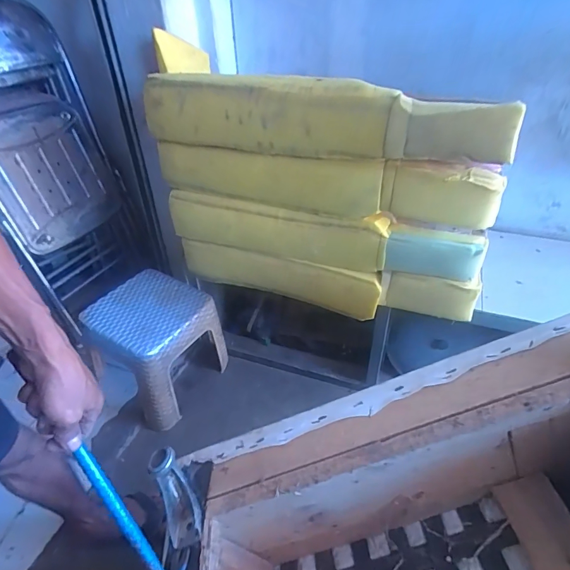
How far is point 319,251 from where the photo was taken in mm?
864

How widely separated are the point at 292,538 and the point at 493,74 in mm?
1224

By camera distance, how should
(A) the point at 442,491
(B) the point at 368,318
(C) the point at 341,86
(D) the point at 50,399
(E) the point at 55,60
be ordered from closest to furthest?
(D) the point at 50,399 < (A) the point at 442,491 < (C) the point at 341,86 < (B) the point at 368,318 < (E) the point at 55,60

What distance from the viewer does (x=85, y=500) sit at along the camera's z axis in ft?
2.601

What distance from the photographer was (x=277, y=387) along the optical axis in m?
1.219

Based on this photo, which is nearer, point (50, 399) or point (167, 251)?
point (50, 399)

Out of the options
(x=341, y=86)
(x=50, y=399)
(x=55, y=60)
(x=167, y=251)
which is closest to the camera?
(x=50, y=399)

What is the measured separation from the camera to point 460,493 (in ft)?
1.944

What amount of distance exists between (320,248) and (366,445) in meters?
0.452

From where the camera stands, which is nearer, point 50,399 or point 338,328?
point 50,399

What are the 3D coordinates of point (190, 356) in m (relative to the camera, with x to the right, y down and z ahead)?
(-0.345, 0.262, 1.402)

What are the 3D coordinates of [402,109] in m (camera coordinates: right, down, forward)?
(0.197, -0.293, 0.642)

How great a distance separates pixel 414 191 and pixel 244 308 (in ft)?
2.353

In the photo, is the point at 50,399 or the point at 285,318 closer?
the point at 50,399

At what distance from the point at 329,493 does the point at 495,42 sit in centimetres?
108.9

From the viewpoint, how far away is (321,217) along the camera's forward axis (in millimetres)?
822

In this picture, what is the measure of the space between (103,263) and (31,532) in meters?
0.829

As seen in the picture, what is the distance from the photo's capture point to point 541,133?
1.032 m

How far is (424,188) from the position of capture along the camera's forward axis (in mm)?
710

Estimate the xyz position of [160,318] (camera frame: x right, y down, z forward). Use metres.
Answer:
(-0.339, 0.091, 1.049)

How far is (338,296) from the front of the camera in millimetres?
915

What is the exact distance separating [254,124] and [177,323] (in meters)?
0.557

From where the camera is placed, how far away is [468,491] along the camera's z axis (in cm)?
59.0
